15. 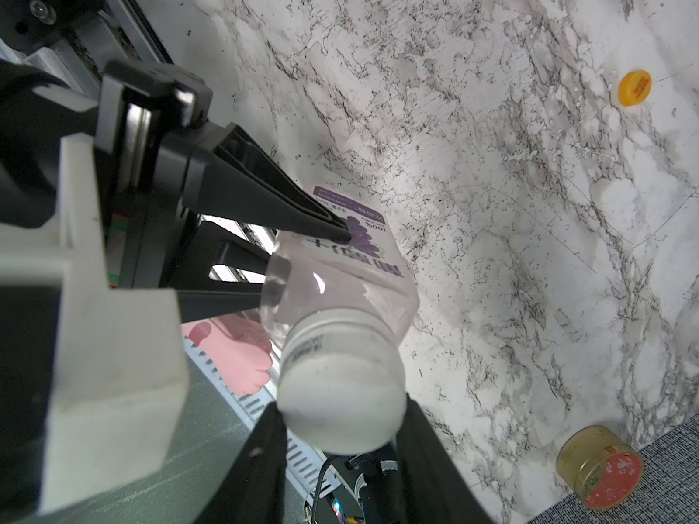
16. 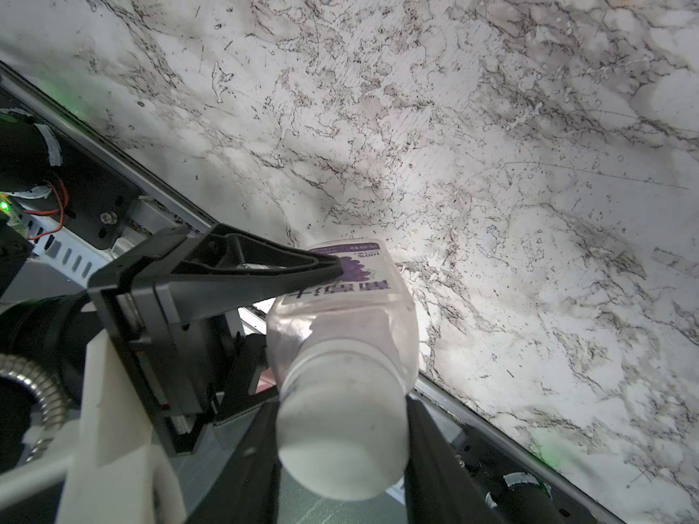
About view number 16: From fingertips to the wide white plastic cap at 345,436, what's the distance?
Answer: 2.0 cm
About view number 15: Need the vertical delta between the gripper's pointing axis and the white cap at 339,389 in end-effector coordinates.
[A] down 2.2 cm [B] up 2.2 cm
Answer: B
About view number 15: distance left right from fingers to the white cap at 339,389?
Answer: left 0.3 cm
